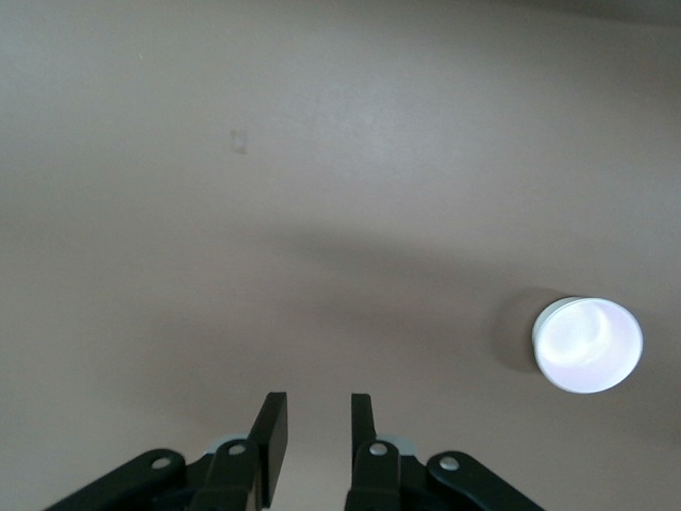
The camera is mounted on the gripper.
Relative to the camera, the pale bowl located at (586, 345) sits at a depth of 54 centimetres.
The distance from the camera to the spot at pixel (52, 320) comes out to 61 centimetres.
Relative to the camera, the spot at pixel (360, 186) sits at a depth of 53 centimetres.
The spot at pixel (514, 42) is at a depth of 48 centimetres.
